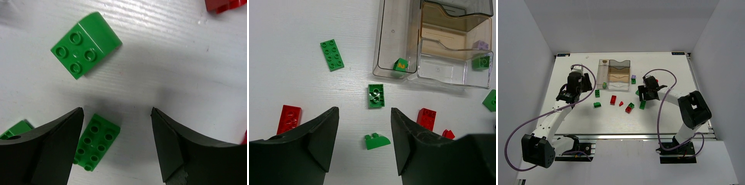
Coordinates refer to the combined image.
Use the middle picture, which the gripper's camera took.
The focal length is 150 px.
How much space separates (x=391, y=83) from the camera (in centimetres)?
34.3

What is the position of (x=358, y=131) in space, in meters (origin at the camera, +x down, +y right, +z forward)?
(0.080, -0.024, 0.319)

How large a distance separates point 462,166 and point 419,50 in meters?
0.280

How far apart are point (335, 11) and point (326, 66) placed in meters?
0.131

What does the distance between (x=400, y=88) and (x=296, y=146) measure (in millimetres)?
299

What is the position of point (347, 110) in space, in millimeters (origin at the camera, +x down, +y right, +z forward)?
(35, -47, 321)

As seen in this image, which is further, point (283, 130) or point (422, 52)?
point (422, 52)

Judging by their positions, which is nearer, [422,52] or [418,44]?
[418,44]

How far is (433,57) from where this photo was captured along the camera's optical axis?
36.5 centimetres

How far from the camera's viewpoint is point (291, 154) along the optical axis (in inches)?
2.43

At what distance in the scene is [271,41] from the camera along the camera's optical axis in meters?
0.315

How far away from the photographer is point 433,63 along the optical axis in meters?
0.364

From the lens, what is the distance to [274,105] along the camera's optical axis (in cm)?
30.0

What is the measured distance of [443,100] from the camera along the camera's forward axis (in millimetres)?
357

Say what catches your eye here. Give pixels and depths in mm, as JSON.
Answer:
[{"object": "small green brick", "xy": [376, 95], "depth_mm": 322}, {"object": "lilac brick", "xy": [480, 44], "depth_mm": 340}]

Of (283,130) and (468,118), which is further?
(468,118)

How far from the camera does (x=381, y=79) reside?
13.39 inches

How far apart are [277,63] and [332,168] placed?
0.244 m
